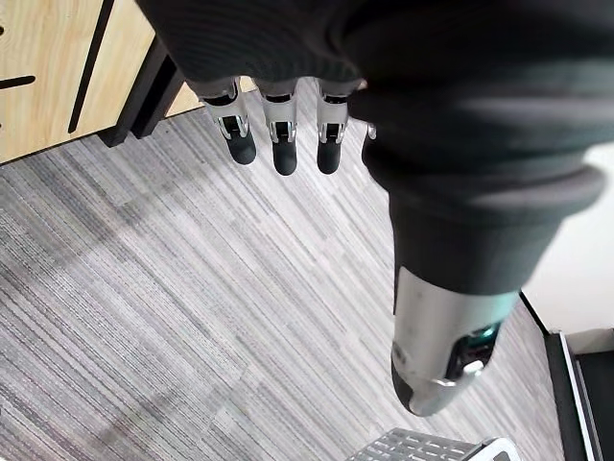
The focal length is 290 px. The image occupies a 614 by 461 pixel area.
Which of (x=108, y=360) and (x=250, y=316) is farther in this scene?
(x=250, y=316)

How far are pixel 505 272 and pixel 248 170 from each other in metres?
0.890

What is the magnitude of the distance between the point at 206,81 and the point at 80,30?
1.313ft

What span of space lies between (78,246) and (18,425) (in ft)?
0.973

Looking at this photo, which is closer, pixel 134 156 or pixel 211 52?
pixel 211 52

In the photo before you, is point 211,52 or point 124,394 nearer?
point 211,52

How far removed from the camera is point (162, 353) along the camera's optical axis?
0.582 metres

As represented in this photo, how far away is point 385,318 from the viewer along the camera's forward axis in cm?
109.1

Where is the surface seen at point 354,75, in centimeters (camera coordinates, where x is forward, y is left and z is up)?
(8.4, -1.1, 4.7)

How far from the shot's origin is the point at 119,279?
0.573 metres

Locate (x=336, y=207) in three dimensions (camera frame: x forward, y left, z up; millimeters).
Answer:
(1118, -80, 120)

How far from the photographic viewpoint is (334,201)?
112.3 centimetres

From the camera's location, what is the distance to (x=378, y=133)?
64 millimetres

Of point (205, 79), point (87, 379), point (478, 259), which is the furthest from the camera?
point (87, 379)

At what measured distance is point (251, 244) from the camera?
80.9 cm

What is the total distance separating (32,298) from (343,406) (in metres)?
0.762

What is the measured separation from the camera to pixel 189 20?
0.067m

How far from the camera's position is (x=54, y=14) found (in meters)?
0.301

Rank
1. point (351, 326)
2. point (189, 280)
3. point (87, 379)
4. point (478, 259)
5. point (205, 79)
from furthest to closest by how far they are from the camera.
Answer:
point (351, 326), point (189, 280), point (87, 379), point (205, 79), point (478, 259)

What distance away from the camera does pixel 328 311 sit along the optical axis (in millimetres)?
911

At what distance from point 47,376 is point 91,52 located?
50.1cm

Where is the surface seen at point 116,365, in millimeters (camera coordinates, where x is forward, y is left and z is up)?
(534, 366, -232)
